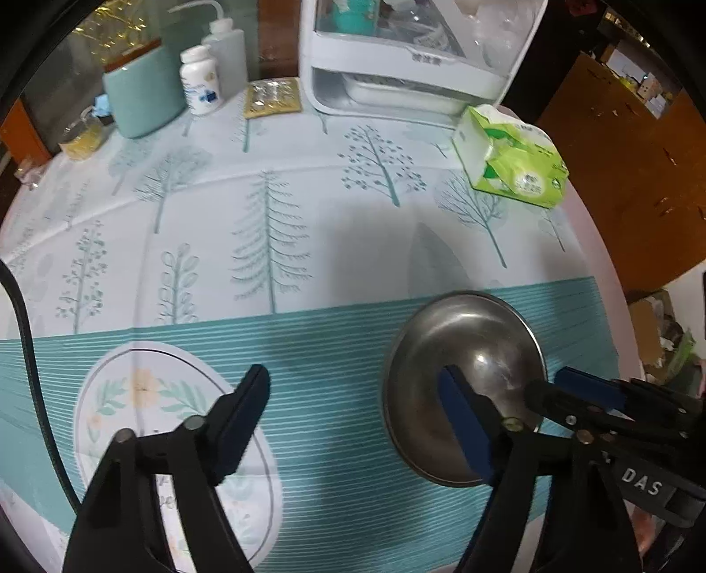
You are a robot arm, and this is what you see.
[request] Camera distance of the point at x=548, y=427?
(A) 6.9 in
(B) 19.1 in
(C) 11.5 in
[reply] (A)
[request] how far apart the point at x=499, y=393 and the point at x=291, y=140
(A) 50.4 in
(B) 24.5 in
(C) 11.9 in
[reply] (C)
[request] Quick one: the point at x=291, y=140 or the point at x=182, y=314, which is farther out from the camera?
(A) the point at x=182, y=314
(B) the point at x=291, y=140
[reply] (B)
[request] Tell me how far into the scene the point at x=560, y=237 sits, measured from the camera.
(A) 10.2 in
(B) 4.7 in
(C) 22.2 in
[reply] (A)
